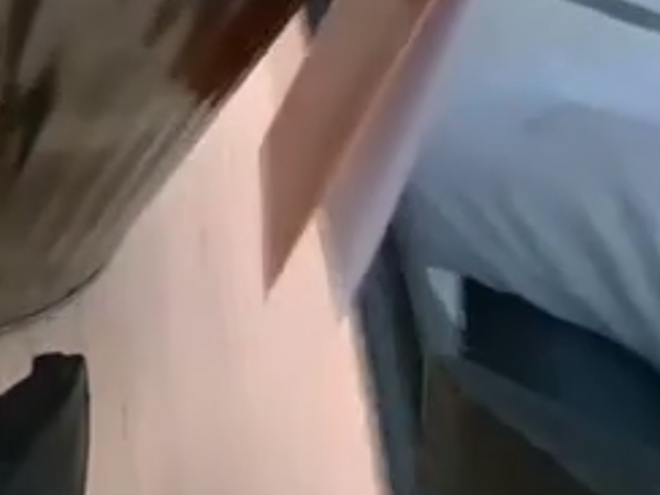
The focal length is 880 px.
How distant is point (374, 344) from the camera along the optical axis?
6.87 inches

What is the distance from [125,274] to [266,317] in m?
0.028

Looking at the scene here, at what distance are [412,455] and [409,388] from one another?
14 mm

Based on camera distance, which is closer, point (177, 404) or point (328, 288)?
point (177, 404)

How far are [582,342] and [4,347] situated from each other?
0.507 metres

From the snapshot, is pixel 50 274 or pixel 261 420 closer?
pixel 50 274

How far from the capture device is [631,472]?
7.8cm

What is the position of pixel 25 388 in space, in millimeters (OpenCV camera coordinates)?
(-33, 15, 91)

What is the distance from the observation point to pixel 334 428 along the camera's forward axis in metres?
0.160

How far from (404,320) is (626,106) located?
48.4cm

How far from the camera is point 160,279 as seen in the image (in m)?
0.154

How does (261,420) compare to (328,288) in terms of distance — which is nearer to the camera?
(261,420)

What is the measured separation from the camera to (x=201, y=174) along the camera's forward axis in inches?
6.67

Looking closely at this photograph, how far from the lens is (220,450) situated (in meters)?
0.146

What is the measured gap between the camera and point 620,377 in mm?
585

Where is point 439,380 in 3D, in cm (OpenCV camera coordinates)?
(1.2, 1.5, 10.4)

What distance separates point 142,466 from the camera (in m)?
0.137

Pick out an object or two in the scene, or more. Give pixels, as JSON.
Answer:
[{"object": "orange tag", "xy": [377, 63]}, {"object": "tin", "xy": [31, 12]}]
